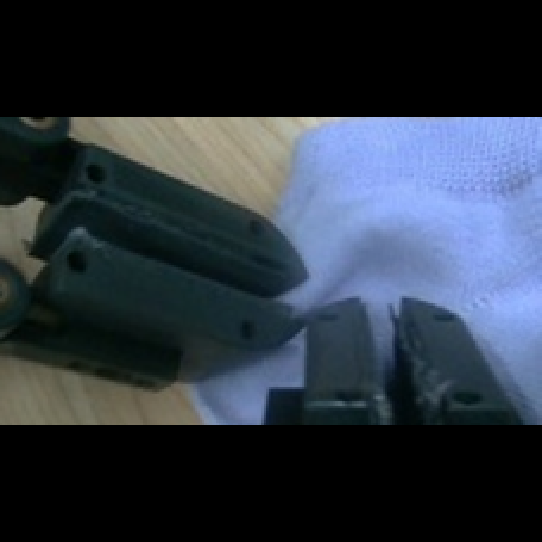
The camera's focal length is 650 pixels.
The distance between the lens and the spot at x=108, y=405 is 12.5 cm.
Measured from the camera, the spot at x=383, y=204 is 9.6 cm away.
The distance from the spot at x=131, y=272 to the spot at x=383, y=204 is 3.7 cm.
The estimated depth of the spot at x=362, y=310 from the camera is 9.2 cm.
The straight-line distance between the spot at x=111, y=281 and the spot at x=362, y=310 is 3.5 cm.
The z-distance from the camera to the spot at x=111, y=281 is 8.7 cm.
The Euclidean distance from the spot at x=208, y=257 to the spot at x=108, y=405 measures 4.2 cm.
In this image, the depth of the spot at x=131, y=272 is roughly 8.9 cm.
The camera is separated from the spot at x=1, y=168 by 9.8 cm.
